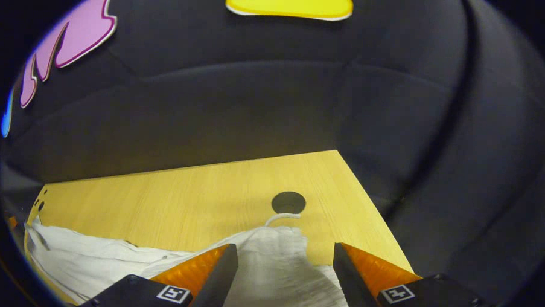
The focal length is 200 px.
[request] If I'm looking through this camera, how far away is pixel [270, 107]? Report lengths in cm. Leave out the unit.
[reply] 29.1
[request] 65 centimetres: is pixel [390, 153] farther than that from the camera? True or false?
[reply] false
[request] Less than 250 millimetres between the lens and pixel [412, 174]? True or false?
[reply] false
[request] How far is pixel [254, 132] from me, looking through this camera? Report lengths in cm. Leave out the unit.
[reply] 32.9
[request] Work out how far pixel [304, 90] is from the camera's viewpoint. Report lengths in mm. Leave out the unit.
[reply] 273
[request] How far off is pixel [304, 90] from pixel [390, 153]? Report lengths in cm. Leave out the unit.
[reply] 28.1
